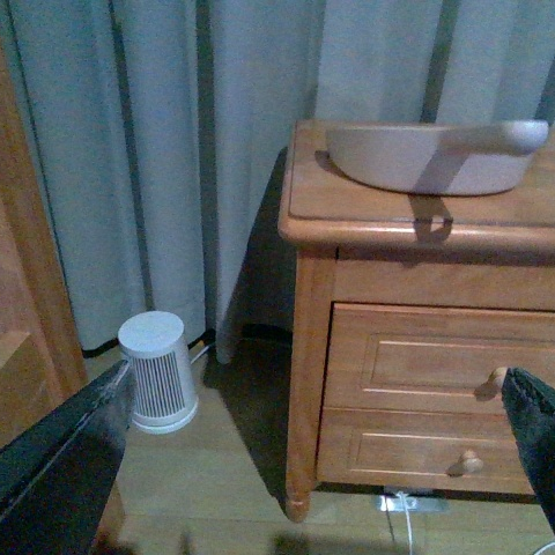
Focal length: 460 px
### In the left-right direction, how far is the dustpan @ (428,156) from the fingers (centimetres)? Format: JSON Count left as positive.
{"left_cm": -13.3}

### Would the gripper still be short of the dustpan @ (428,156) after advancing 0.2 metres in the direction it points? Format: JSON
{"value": true}

